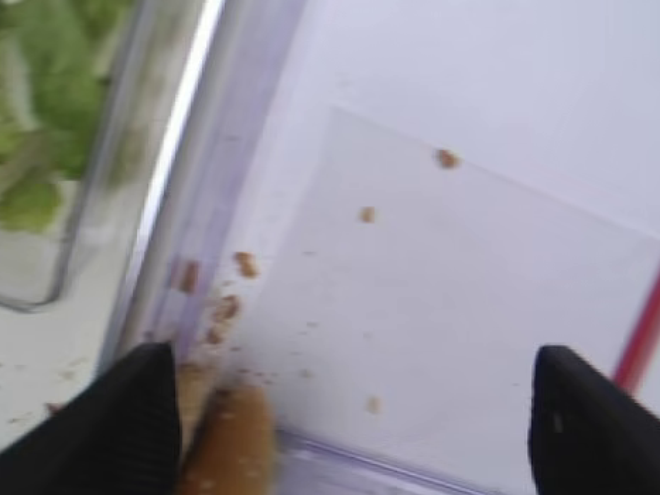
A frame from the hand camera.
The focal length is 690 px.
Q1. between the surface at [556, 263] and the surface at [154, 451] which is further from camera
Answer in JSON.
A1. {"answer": "surface at [556, 263]"}

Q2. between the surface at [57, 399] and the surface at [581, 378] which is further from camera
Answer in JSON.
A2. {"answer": "surface at [57, 399]"}

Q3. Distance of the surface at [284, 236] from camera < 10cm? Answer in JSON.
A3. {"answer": false}

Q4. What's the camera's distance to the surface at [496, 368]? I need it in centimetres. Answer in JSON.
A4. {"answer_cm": 26.4}

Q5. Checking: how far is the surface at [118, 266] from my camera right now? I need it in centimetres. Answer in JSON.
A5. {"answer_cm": 26.5}

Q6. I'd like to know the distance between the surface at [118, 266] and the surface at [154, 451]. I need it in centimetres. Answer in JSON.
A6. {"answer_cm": 16.6}

